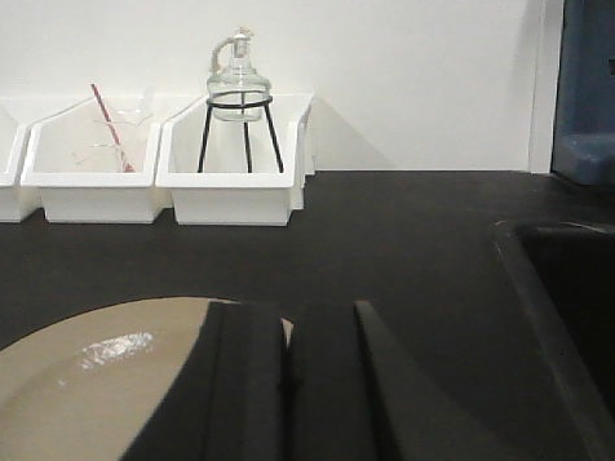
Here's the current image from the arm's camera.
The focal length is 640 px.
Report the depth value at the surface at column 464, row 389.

Around 44cm

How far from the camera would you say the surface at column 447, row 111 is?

Around 86cm

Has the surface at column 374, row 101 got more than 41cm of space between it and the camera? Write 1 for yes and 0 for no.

1

